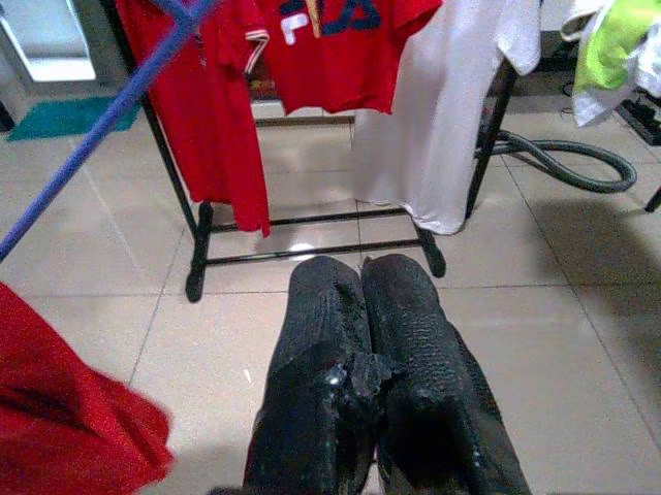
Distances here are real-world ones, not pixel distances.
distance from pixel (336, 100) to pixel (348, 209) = 0.427 m
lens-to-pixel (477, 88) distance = 0.809 m
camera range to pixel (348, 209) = 1.204 m
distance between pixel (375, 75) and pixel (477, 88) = 0.207 m
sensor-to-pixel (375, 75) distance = 0.774 m
